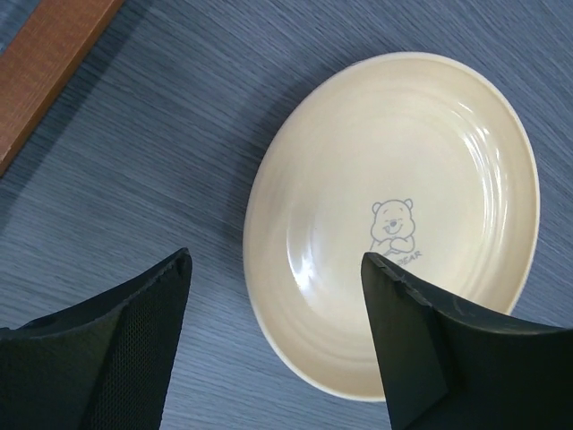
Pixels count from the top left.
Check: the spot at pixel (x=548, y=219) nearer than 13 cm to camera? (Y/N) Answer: N
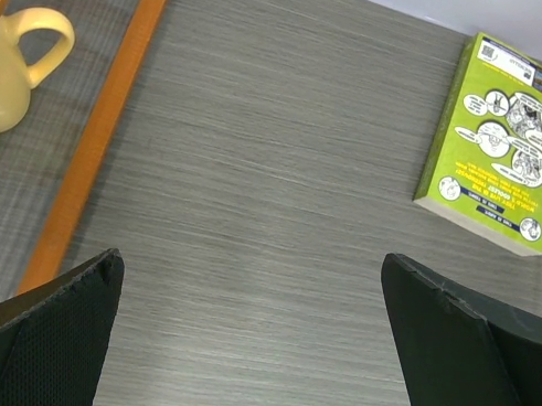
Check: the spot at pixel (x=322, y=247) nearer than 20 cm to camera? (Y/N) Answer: N
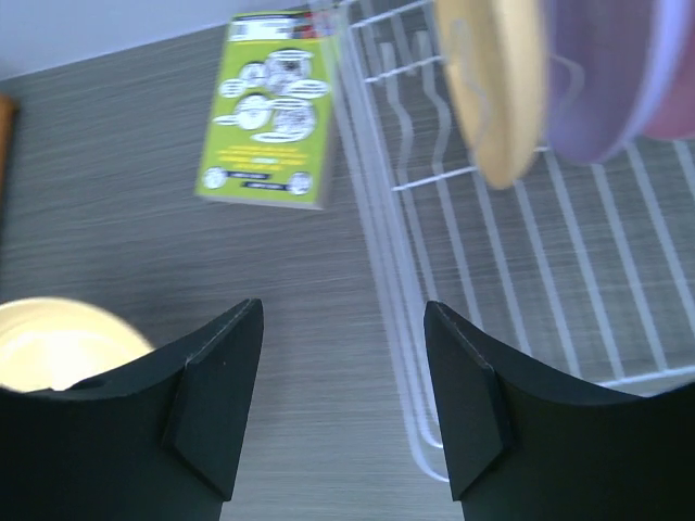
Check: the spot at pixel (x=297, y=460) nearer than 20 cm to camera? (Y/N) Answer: N
